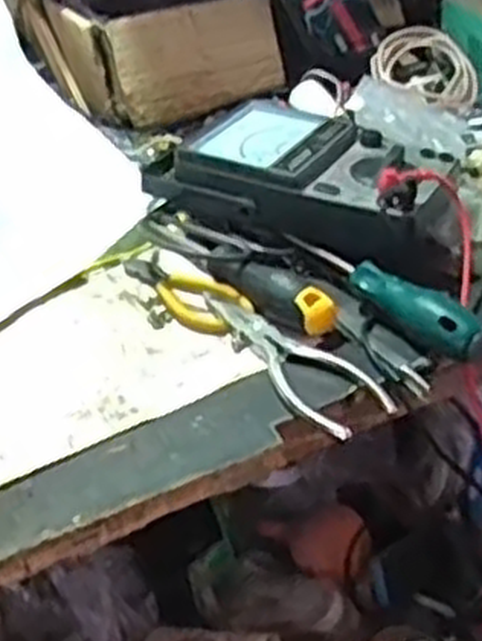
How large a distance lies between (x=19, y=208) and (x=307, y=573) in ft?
1.013

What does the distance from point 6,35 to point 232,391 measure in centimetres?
35.5

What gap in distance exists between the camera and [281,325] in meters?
0.568

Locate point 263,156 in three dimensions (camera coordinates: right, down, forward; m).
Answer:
(0.014, -0.106, 0.626)

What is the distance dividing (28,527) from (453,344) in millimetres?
241

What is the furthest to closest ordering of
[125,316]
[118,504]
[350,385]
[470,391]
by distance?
1. [470,391]
2. [125,316]
3. [350,385]
4. [118,504]

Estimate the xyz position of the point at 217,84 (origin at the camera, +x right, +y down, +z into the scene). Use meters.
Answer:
(-0.019, -0.189, 0.775)

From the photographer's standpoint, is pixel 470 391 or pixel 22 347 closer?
pixel 22 347

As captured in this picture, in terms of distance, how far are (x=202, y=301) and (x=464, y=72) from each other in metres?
0.328

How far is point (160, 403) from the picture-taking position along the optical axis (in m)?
0.523

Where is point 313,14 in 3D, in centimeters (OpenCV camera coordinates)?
(5.8, -24.4, 76.7)

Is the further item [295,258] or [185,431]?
[295,258]

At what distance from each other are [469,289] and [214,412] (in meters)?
0.174

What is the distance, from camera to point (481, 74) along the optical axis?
794mm

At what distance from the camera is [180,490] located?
0.478 meters

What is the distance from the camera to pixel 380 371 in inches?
20.96

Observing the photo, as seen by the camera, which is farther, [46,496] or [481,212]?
[481,212]

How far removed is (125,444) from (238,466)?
0.060 metres

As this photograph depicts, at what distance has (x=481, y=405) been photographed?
0.650 m

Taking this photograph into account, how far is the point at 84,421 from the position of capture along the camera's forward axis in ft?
1.687

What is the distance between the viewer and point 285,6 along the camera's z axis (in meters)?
0.779

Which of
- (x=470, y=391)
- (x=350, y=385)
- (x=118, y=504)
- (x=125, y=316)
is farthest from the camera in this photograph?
(x=470, y=391)

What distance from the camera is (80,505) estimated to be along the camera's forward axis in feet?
1.542
